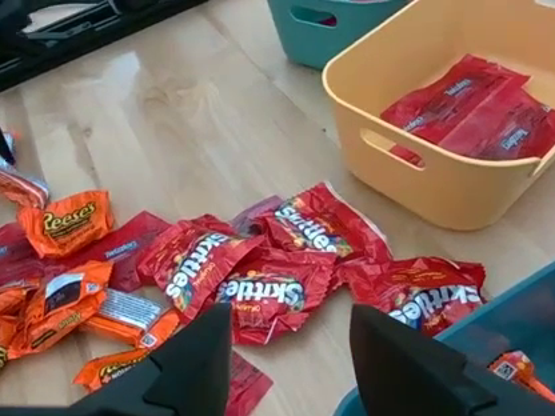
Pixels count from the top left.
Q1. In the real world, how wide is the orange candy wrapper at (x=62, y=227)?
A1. Approx. 6.3 cm

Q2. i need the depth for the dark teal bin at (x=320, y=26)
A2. Approx. 36.6 cm

